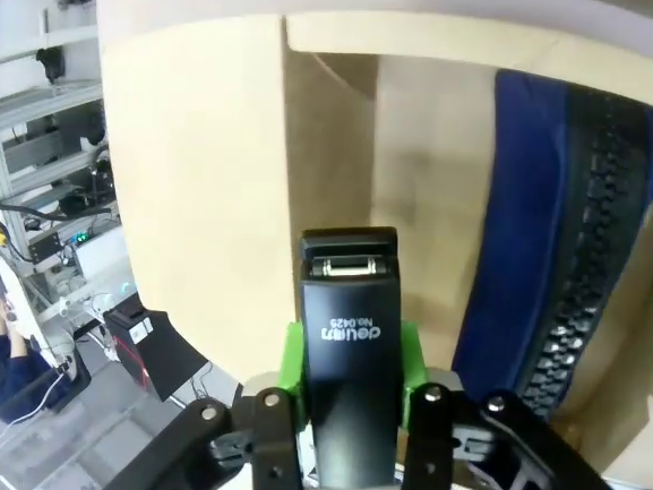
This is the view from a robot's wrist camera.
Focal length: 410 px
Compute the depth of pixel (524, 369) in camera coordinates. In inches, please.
Roughly 5.6 inches.

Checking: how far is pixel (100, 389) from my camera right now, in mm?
Roughly 3253 millimeters.

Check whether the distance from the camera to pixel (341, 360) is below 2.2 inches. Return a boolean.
False

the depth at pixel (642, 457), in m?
Roughly 0.220 meters.

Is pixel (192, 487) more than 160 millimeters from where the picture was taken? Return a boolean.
False

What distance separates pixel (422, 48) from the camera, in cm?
Roughly 11.4 centimeters.

